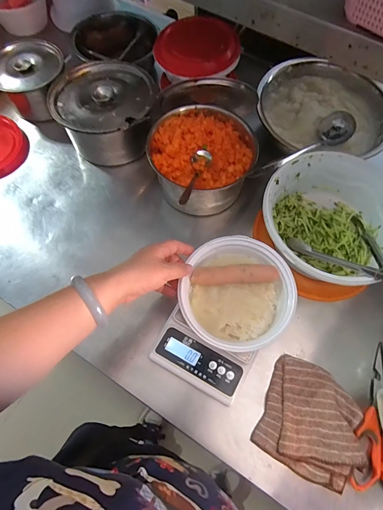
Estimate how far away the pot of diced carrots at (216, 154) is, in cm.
60.0
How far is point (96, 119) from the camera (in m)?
0.566
